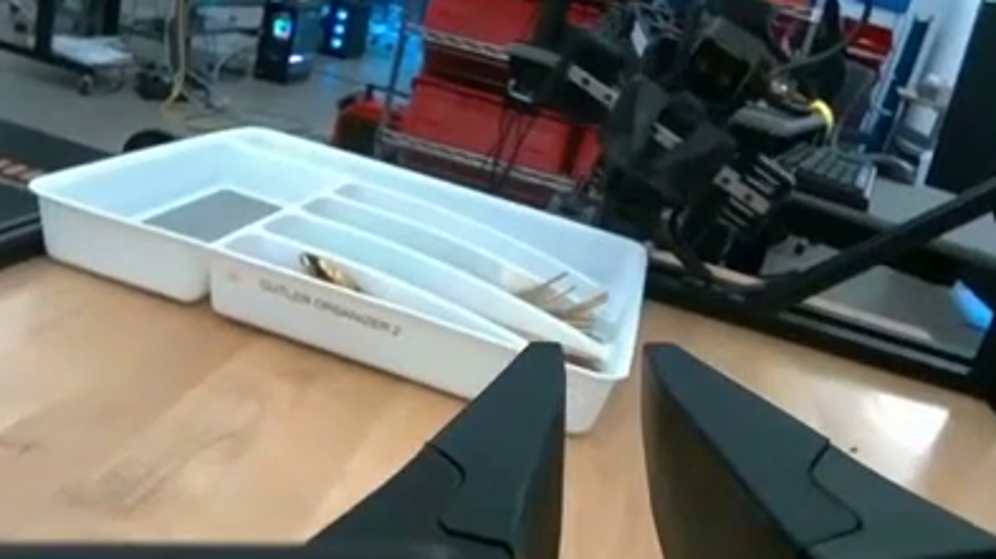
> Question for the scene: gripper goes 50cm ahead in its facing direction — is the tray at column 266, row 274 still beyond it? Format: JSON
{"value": false}
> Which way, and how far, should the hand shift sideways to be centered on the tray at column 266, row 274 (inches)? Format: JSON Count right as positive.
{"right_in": -6.7}
